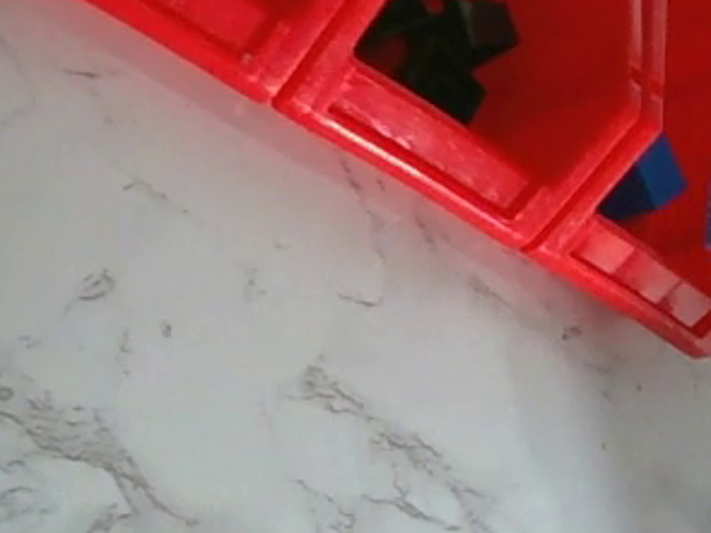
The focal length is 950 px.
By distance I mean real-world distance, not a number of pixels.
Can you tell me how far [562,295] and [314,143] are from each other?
0.142m

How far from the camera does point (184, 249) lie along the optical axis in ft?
1.011

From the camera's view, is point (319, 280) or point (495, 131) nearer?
point (319, 280)

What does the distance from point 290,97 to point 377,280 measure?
0.277 feet

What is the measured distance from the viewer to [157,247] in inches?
11.87

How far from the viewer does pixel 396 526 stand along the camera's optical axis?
1.110 feet

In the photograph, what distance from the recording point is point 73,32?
11.80 inches

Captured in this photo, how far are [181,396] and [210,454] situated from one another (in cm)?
2.1

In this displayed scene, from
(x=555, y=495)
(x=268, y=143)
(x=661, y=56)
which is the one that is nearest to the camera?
(x=268, y=143)

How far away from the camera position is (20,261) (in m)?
0.270

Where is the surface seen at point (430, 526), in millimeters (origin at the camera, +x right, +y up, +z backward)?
(26, -94, -348)

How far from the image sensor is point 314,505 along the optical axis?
1.042ft

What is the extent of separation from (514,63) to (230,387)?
0.619 ft

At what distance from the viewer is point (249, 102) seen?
13.40 inches

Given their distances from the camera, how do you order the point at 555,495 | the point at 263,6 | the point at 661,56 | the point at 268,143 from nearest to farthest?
the point at 263,6
the point at 268,143
the point at 661,56
the point at 555,495

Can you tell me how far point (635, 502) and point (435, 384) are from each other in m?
0.124

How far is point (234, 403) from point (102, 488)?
5.4cm

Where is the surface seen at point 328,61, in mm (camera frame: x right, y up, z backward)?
(-9, 66, -304)

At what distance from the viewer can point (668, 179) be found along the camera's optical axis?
440mm

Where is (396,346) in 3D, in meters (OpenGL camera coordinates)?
(0.014, -0.030, -0.359)

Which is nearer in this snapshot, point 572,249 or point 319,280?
point 319,280

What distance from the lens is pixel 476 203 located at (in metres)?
0.354

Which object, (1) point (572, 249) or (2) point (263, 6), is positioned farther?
(1) point (572, 249)
